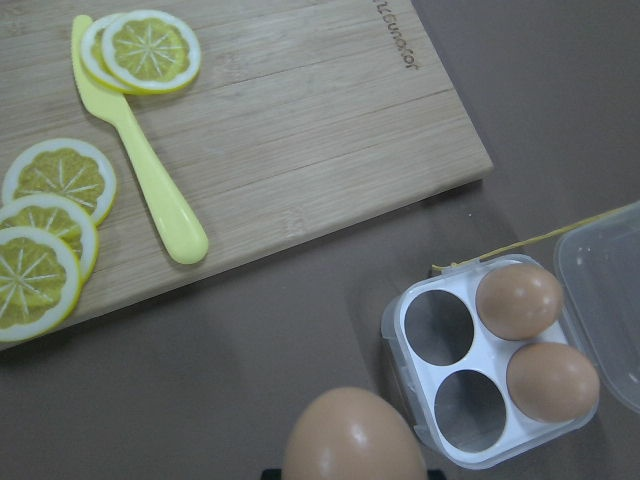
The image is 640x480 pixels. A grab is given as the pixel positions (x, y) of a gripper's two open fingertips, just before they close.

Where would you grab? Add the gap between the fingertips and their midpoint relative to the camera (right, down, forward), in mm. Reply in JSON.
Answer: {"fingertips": [[488, 393], [598, 370]], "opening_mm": 69, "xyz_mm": [123, 76, 255]}

